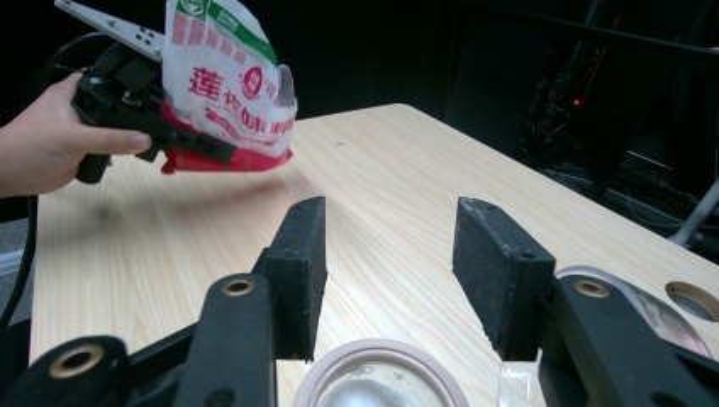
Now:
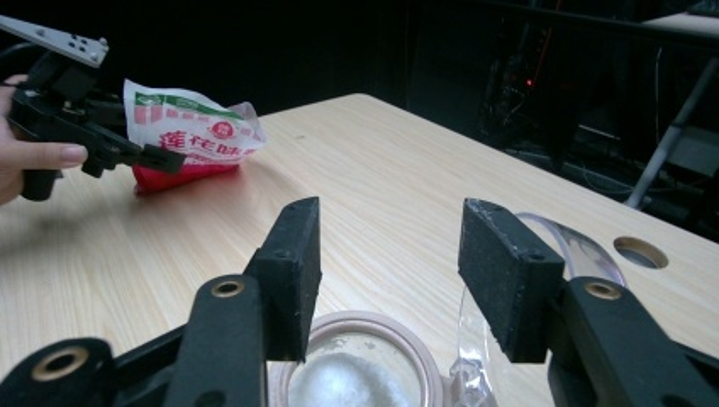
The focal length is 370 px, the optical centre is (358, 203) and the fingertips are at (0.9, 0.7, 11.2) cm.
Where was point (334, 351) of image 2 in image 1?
[361, 377]
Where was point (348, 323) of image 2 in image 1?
[379, 352]
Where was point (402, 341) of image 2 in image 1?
[431, 375]
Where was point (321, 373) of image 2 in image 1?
[347, 401]
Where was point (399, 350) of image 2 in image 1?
[428, 385]
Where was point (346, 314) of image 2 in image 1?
[377, 342]
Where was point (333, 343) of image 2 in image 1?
[361, 370]
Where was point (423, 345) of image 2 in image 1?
[451, 378]
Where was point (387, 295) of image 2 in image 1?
[416, 319]
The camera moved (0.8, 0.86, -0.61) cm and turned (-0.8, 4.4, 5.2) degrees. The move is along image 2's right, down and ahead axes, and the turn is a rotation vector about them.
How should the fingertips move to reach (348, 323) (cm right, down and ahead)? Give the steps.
Match in image 1: (379, 352)
Lens distortion: small
With the camera's turn undone = (379, 352) rotated by (0.8, -4.4, -5.2) degrees = (364, 344)
Shift in y = 344 - 323 = 21 px
Pixels from centre = 344 - 203 = 141 px
Depth = (focal length × move down - pixels from centre × move ahead) / shift = (370 × 0.86 - 141 × (-0.61)) / 21 = (318.2 - (-86.01)) / 21 = 404.21 / 21 = 19.2 cm
Right of the camera = (x - centre x) × depth / focal length = (348 - 358) × 19.2 / 370 = -0.5 cm
Down from the camera = (y - centre y) × depth / focal length = (323 - 203) × 19.2 / 370 = 6.2 cm
From the fingertips = (right, down, depth) - fingertips = (-0.5, 6.2, 19.2) - (0.9, 0.7, 11.2) = (-1.4, 5.5, 8.0) cm
Would closing now pinch that exact spot? no
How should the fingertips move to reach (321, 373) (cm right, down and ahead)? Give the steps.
Match in image 1: (347, 401)
Lens distortion: small
With the camera's turn undone = (347, 401) rotated by (0.8, -4.4, -5.2) degrees = (336, 397)
Shift in y = 397 - 373 = 24 px
Pixels from centre = 397 - 203 = 194 px
Depth = (focal length × move down - pixels from centre × move ahead) / shift = (370 × 0.86 - 194 × (-0.61)) / 24 = (318.2 - (-118.34)) / 24 = 436.54 / 24 = 18.2 cm
Right of the camera ≈ -1.9 cm
Down from the camera ≈ 8.5 cm
From the fingertips = (right, down, depth) - fingertips = (-1.9, 8.5, 18.2) - (0.9, 0.7, 11.2) = (-2.8, 7.8, 7.0) cm
Would closing now pinch that exact spot? no
